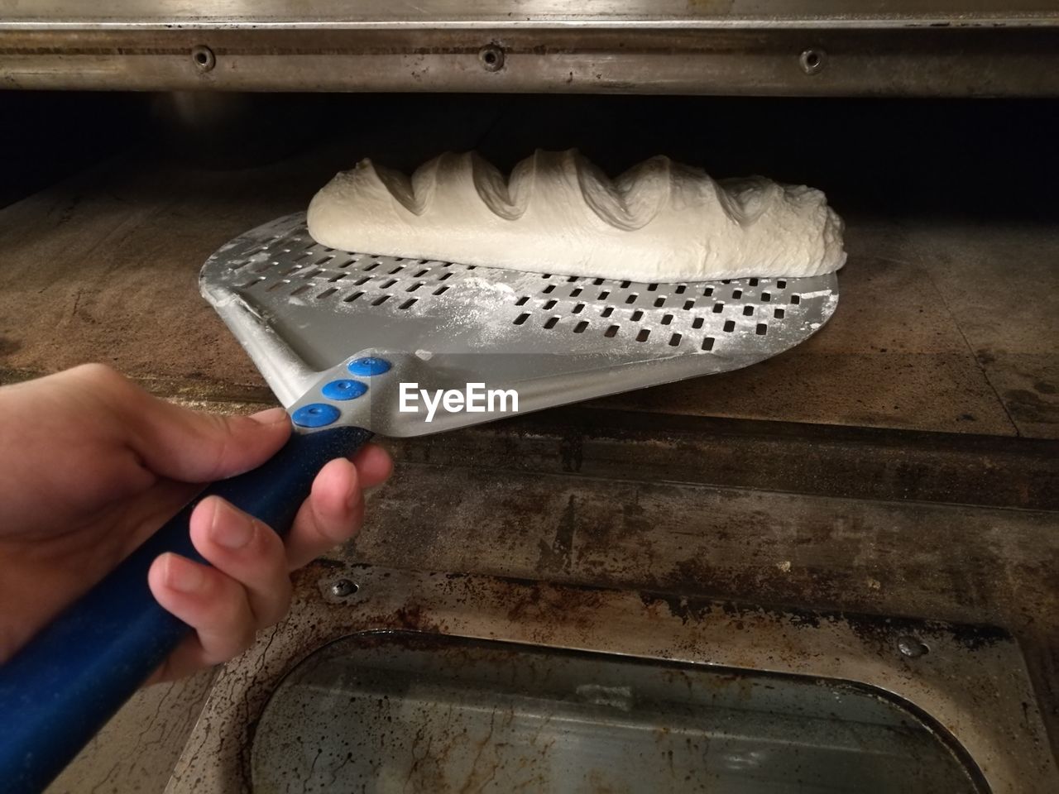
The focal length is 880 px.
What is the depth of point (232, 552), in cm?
26.6
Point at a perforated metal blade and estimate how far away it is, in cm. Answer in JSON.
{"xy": [482, 329], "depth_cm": 41.7}
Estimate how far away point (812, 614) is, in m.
0.355
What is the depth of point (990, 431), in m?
0.401
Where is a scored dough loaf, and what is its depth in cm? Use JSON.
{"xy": [579, 218], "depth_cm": 48.6}
